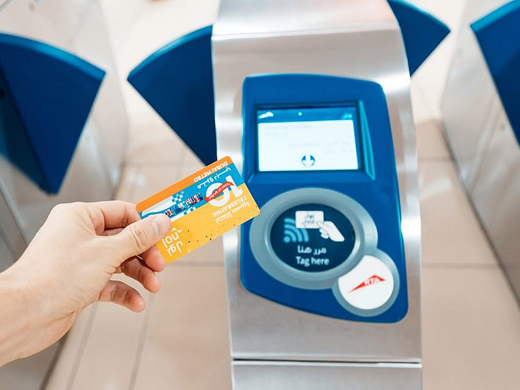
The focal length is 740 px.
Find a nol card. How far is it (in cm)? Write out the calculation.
Position in the image: (200, 207)
Endpoints: (156, 244), (244, 183)
Span in pixels = sqrt((244 - 156)^2 + (244 - 183)^2) = 107 px
Physical span ≈ 9.0 cm
Distance = focal length * physical span / span in pixels = 740 * 9.0 / 107 = 62.2 cm
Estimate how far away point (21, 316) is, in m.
0.578
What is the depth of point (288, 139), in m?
0.654
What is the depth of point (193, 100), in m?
0.801
